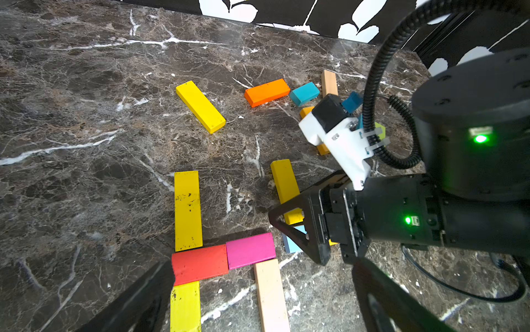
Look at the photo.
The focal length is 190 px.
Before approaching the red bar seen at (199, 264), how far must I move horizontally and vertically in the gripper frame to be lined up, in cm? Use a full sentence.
To line the gripper up with the red bar seen at (199, 264) in its own frame, it should move 6.7 cm left and 10.2 cm down.
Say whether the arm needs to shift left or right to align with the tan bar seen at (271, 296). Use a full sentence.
Relative to the gripper, the tan bar seen at (271, 296) is on the right.
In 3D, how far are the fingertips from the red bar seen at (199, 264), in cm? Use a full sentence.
The straight-line distance between the gripper tips and the red bar seen at (199, 264) is 14.2 cm.
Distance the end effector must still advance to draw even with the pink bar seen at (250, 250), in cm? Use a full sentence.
Depth-wise, along the approach, the pink bar seen at (250, 250) lies in front of the fingers by 9.4 cm.
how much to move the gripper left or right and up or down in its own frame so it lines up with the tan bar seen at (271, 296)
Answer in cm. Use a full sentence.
The alignment correction needed for the tan bar seen at (271, 296) in the gripper's frame is 1.3 cm right and 13.8 cm down.
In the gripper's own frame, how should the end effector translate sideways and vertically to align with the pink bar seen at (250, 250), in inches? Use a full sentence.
To line the gripper up with the pink bar seen at (250, 250) in its own frame, it should move 0.5 in left and 4.1 in down.
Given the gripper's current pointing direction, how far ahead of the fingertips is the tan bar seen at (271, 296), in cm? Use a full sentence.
The fingertips would draw even with the tan bar seen at (271, 296) after a forward move of 6.2 cm.
